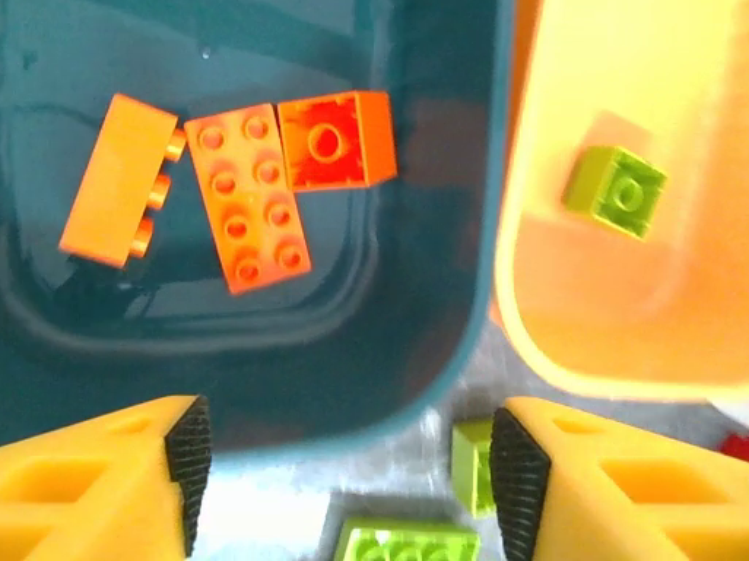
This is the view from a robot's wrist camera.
Pushing the orange bin at (666, 38) to the orange lego at (108, 228) moves it, in depth from the camera, closer
Direction to move the gripper sideways, away from the orange lego at (108, 228): right.
From the orange brick at (339, 145), the spot where the small green lego at (615, 187) is lies, in the camera's frame, 0.12 metres right, 0.01 metres down and 0.04 metres forward.
To come in line with the gripper, the orange bin at (666, 38) has to travel across the image to the left.
